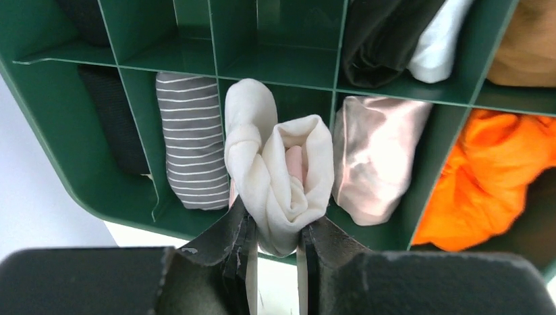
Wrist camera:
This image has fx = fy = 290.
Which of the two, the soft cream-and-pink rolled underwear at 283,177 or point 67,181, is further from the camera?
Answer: point 67,181
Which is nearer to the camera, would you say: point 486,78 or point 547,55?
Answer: point 547,55
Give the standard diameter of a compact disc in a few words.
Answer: About 12 centimetres
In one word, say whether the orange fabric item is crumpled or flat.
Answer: Crumpled
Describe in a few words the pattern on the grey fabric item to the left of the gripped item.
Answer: Thin horizontal stripes
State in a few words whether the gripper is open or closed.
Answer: Closed on a fabric item
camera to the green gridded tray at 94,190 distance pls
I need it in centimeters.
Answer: approx. 22.7 centimetres
